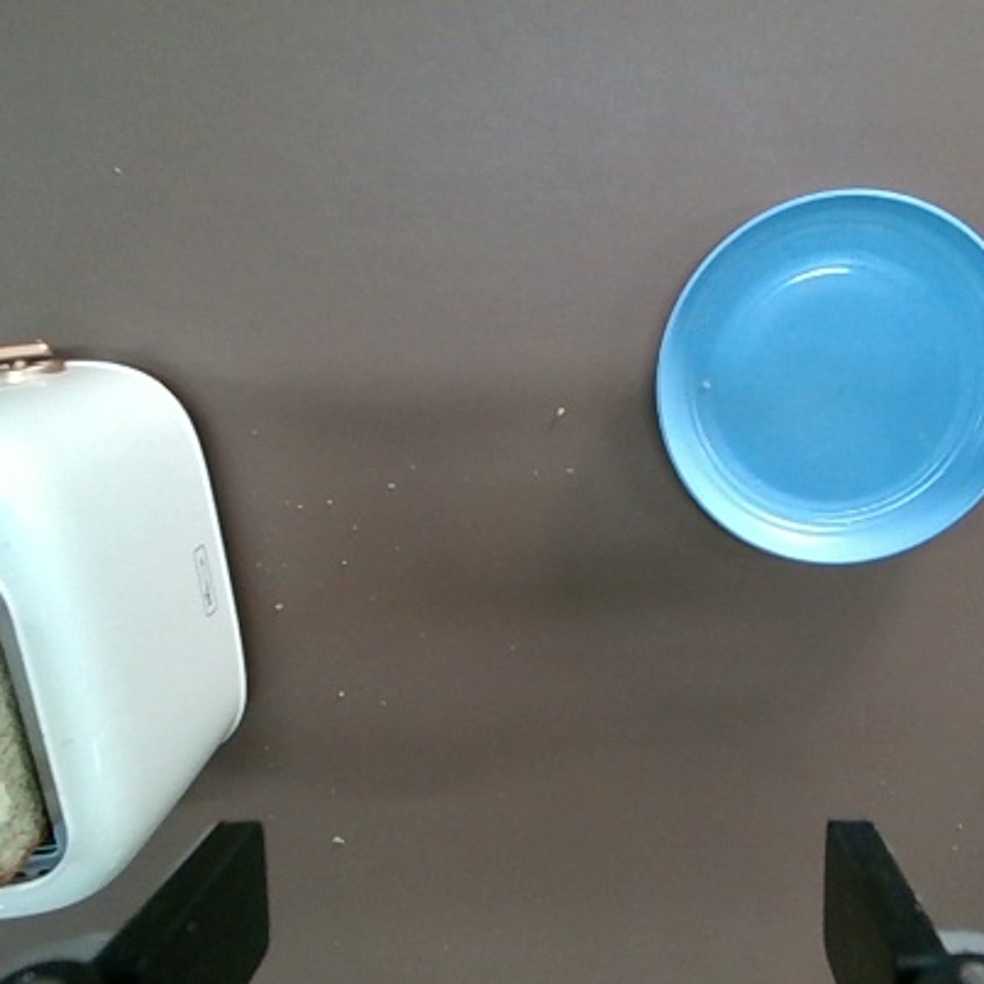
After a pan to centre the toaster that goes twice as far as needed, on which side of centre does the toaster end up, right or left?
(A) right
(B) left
(A) right
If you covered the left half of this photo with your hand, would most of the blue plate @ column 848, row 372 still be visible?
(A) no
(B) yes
(B) yes
